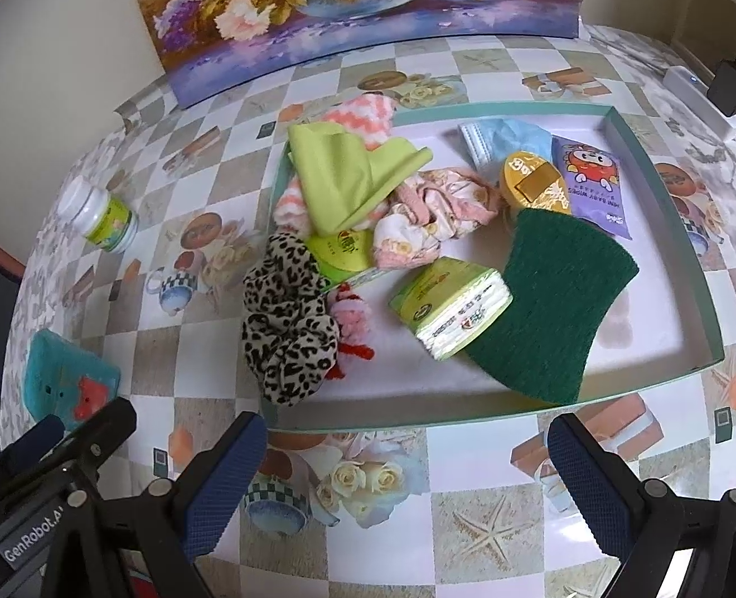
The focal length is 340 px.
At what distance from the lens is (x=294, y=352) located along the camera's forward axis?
0.168 metres

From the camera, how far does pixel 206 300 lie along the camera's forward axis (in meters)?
0.267

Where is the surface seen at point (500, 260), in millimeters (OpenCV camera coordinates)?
(87, -26, 213)

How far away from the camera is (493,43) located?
0.314 metres

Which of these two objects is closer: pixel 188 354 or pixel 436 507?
pixel 436 507

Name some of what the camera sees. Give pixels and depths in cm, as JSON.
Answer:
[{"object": "tray", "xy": [672, 201], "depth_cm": 16.7}, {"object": "tissue pack", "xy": [451, 307], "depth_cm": 14.5}, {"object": "pink-white zigzag cloth", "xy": [365, 114], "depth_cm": 22.3}]

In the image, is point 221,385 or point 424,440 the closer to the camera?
point 424,440

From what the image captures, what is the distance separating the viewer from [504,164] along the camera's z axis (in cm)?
18.2

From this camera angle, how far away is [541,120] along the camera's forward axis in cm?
24.2

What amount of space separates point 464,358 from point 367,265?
8.2cm

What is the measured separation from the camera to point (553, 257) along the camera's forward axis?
159 mm

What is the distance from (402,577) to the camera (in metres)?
0.155

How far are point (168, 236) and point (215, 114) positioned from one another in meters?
0.202

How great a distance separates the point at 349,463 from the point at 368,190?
0.561 feet

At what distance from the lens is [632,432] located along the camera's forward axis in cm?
15.3

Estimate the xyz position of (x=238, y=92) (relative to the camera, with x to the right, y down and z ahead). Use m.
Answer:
(-0.189, -0.290, 0.396)

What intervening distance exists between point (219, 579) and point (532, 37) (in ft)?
2.147

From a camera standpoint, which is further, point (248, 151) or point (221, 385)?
point (248, 151)
